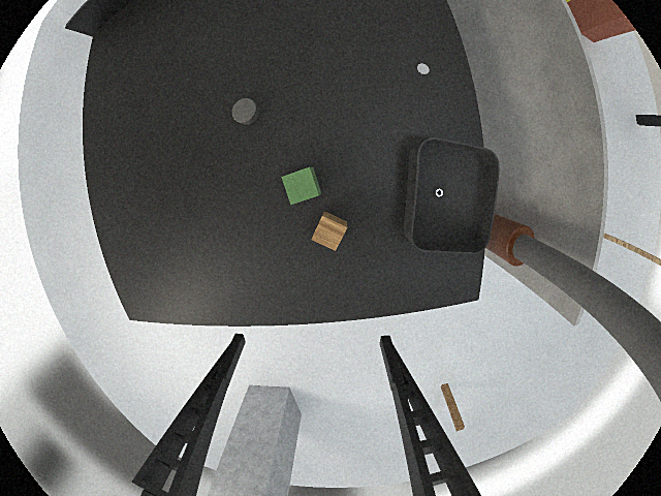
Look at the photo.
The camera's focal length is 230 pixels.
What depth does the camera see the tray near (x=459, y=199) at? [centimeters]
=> 37.2 centimeters.
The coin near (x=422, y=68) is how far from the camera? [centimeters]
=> 30.1 centimeters.
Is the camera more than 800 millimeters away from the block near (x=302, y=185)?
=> No.
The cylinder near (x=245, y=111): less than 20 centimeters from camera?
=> No.
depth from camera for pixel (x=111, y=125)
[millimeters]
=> 342 millimeters.
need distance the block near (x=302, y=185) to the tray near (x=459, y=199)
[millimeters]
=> 276 millimeters.
